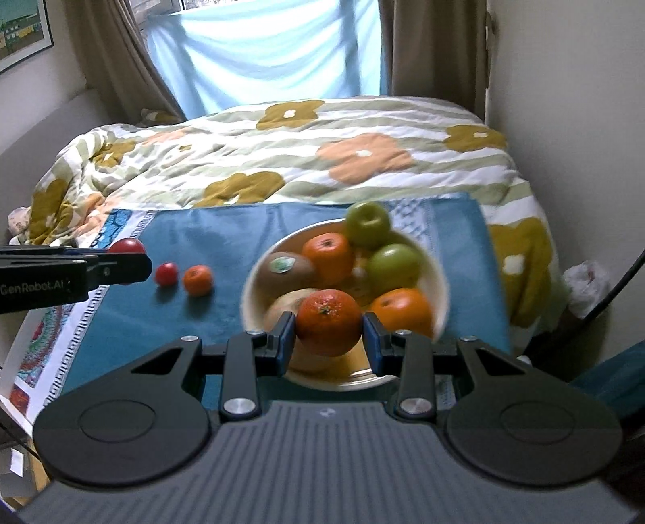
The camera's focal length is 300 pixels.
### The orange mandarin at (329, 323) — depth?
That's 0.124 m.

### Do you see a kiwi anywhere?
Yes

### Tell me the distance from the camera to point (108, 65).
Maybe 1.166 m.

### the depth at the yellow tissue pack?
I can't tell, because I don't see any yellow tissue pack.

### How far back from the lens is the bowl?
About 0.298 m from the camera.

